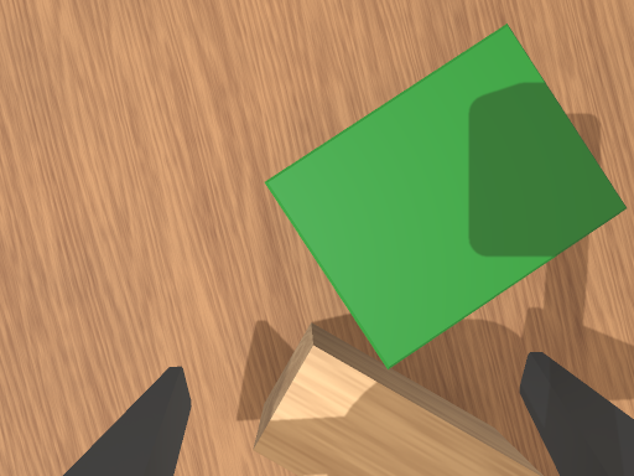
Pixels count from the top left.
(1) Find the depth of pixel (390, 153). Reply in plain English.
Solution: 12.4 cm, roughly.
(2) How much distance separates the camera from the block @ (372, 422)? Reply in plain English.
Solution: 15.0 cm from the camera.
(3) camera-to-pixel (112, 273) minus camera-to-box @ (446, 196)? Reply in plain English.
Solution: By about 6.6 cm.
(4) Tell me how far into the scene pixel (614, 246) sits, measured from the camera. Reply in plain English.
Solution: Close to 19.7 cm.
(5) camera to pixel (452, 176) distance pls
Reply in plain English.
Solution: The camera is 12.5 cm from pixel (452, 176).
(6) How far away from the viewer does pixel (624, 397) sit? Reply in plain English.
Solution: I'd say 19.6 cm.
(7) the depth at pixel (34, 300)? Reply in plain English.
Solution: I'd say 18.9 cm.
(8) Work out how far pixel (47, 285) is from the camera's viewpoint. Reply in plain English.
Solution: 18.9 cm or so.
